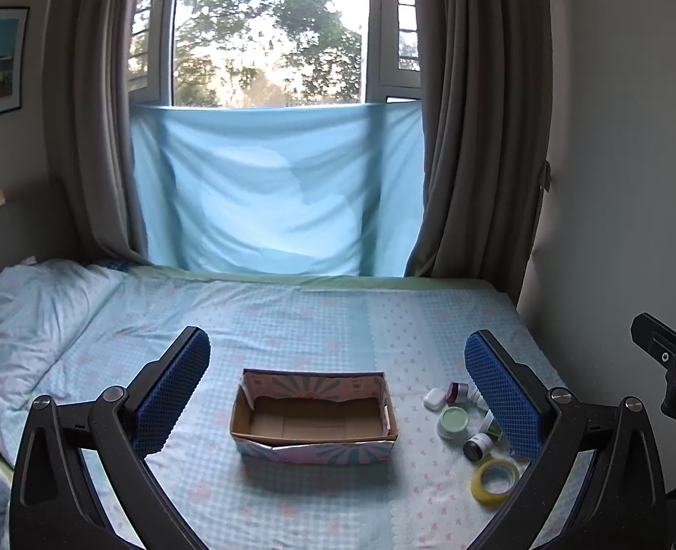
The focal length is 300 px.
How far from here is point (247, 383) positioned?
63.3 cm

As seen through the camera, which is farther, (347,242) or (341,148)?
(347,242)

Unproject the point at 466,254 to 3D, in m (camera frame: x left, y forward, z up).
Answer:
(-0.507, 1.125, 0.074)

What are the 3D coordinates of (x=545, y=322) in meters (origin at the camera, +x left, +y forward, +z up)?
(-0.779, 0.947, -0.198)

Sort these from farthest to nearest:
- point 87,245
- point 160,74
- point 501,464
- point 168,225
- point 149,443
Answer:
point 168,225
point 87,245
point 160,74
point 501,464
point 149,443

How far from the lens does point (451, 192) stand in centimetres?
96.8

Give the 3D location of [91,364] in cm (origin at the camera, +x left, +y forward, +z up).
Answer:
(74.7, 67.4, -29.6)

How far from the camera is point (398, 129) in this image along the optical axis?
106.9 cm

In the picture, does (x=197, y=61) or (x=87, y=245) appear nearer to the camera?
(x=197, y=61)

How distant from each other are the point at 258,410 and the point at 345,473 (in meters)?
0.249

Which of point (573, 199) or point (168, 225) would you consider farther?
point (168, 225)

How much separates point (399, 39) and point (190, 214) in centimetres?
117.8

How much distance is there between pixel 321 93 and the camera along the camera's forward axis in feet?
3.425

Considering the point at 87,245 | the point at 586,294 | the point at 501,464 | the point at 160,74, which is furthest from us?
the point at 87,245

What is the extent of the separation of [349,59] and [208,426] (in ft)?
4.240

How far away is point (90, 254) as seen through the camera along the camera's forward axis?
1.058 metres

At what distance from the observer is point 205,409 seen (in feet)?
2.082

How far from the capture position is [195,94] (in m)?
1.019

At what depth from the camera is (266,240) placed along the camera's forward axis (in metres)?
1.330

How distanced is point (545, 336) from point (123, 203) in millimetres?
1795

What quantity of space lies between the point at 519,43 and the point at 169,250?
1.770 meters

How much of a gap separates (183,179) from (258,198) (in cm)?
36.7

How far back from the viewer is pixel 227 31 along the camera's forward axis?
88.3 cm
